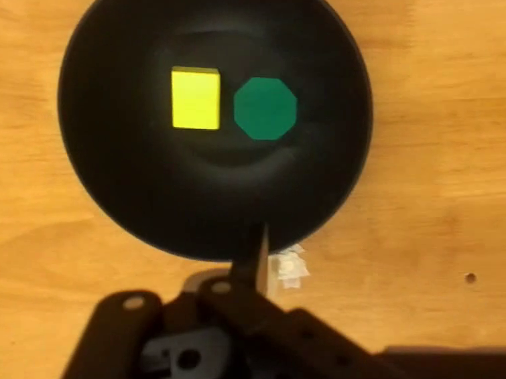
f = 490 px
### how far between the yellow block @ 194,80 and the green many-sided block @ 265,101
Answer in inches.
1.9 inches.

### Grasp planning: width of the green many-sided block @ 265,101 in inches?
1.6 inches.

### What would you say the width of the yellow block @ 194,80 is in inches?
1.2 inches.

